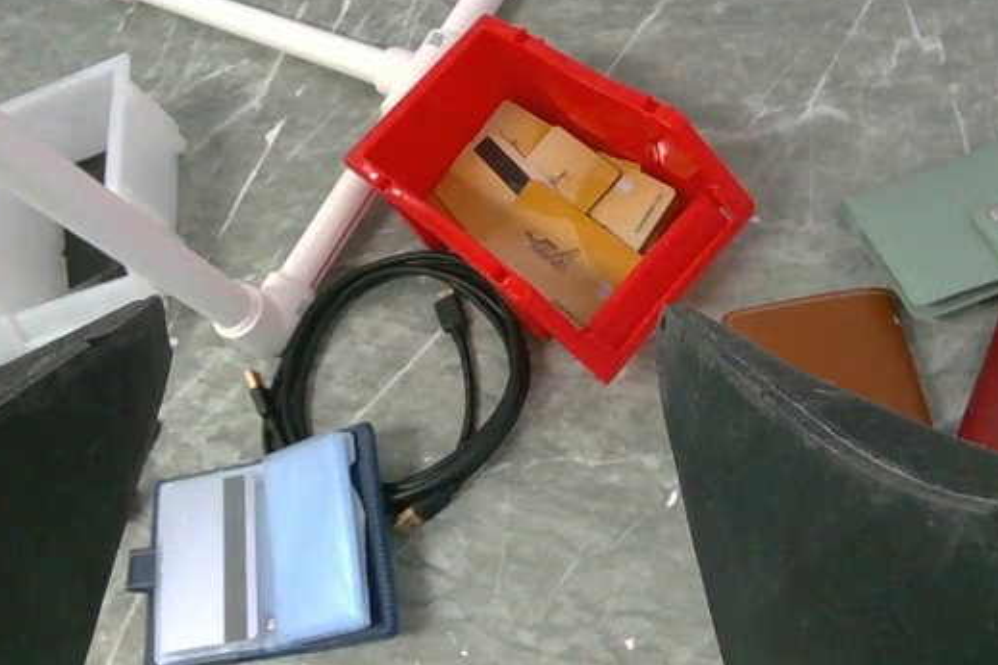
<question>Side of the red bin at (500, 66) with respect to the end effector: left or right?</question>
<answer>right</answer>
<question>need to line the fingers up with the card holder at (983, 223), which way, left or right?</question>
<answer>right</answer>
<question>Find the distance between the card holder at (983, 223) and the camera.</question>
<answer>37.5 centimetres</answer>
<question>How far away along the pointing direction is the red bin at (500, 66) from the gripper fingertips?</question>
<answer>30.5 centimetres</answer>
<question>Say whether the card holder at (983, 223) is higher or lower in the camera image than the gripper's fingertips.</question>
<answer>higher</answer>
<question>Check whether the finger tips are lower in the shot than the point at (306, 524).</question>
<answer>no</answer>
